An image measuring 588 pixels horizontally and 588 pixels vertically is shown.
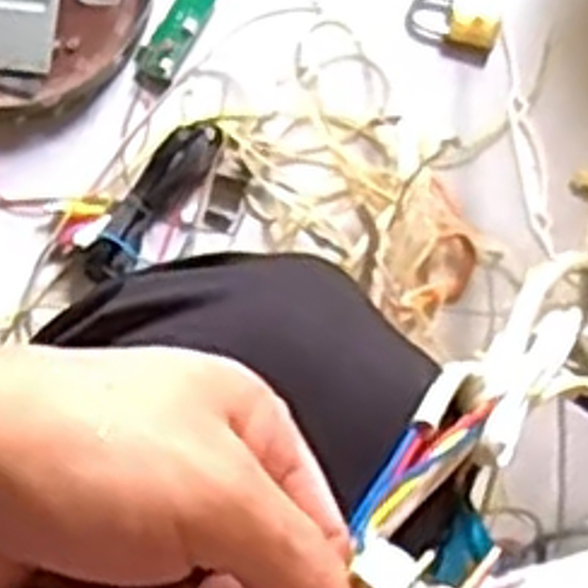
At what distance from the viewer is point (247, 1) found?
2.890 feet

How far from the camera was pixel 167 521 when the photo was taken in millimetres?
304

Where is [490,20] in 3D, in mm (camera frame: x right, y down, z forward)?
(128, -178, 887)

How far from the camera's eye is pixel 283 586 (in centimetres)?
32.9

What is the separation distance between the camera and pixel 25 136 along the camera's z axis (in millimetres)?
849

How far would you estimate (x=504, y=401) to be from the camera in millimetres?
428

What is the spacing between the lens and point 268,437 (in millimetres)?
345

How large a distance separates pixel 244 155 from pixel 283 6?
4.38 inches

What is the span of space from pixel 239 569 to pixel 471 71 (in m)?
0.615

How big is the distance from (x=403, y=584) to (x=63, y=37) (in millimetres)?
596

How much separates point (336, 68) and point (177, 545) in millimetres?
608

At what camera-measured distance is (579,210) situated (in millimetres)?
871

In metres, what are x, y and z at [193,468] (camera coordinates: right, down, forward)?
(-0.022, 0.038, 0.305)

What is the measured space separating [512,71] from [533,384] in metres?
0.474

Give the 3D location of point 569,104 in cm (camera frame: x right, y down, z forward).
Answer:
(17.7, -12.2, 88.8)

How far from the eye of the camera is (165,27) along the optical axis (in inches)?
34.14

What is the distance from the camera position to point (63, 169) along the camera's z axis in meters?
0.845

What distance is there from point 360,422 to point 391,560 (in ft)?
0.229
